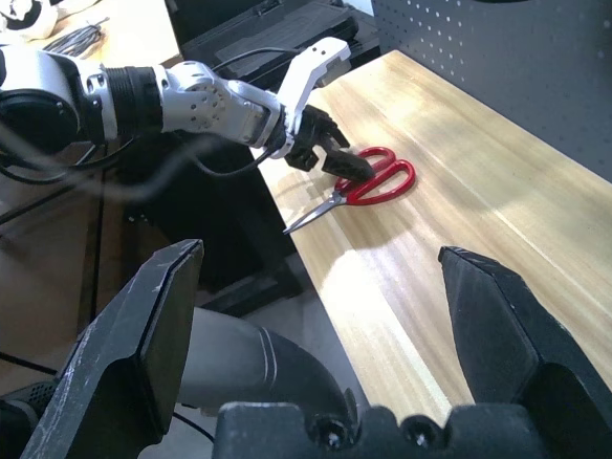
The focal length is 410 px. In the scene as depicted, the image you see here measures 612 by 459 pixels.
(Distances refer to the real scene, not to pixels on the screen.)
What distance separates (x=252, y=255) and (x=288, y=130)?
79.5cm

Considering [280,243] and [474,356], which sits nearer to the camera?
[474,356]

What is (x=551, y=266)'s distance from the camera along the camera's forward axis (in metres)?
0.357

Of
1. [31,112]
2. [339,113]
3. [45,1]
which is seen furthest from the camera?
[45,1]

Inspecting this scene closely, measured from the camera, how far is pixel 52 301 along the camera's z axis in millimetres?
1440

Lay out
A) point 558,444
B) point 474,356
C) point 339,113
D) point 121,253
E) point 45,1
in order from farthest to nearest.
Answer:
point 121,253
point 45,1
point 339,113
point 474,356
point 558,444

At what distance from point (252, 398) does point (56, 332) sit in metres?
1.196

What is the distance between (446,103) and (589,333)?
347 mm

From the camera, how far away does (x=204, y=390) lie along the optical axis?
393 millimetres

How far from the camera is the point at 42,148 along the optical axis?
0.310 m

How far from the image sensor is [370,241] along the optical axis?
434 millimetres

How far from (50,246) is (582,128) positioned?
1.866 meters

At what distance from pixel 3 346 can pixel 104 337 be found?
1.659 meters

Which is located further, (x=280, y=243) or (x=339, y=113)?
(x=280, y=243)

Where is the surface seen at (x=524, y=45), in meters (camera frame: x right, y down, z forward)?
(0.216, -0.182, 0.420)

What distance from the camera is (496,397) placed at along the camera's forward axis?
9.2cm

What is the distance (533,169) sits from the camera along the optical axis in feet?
1.431

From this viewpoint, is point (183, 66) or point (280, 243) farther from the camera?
point (280, 243)

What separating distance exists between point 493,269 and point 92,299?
1.519 m

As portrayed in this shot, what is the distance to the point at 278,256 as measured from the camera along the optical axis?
103.7cm

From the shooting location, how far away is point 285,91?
17.35 inches

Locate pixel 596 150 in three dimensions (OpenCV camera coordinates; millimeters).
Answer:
(270, -73, 396)

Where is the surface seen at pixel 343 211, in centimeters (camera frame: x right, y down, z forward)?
(4.2, -2.1, 47.8)
